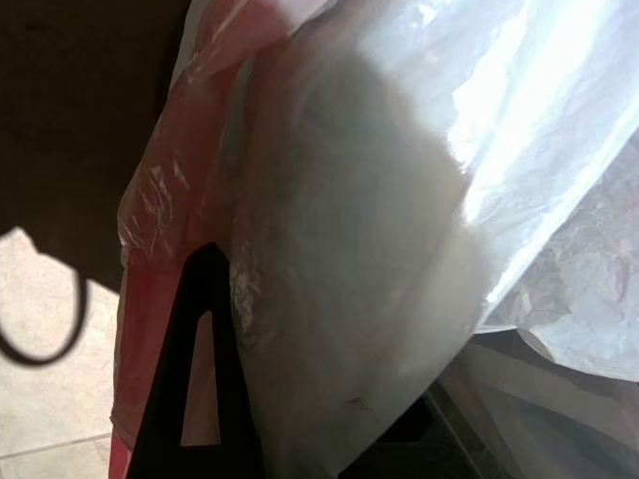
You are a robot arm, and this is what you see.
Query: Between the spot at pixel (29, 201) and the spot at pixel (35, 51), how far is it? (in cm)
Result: Approximately 7.8 centimeters.
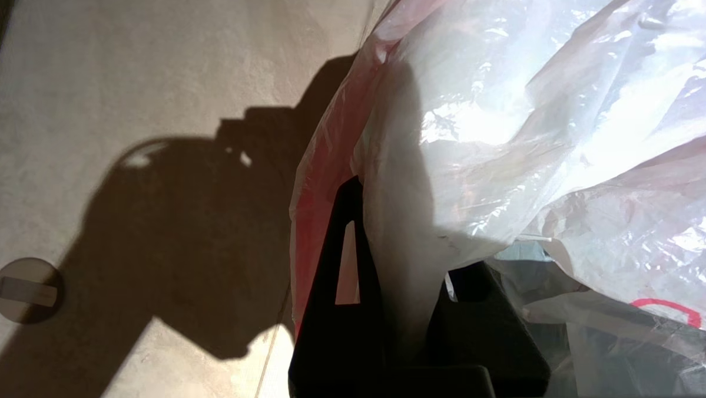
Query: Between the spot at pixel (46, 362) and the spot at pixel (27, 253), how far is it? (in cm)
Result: Approximately 10.0 centimeters.
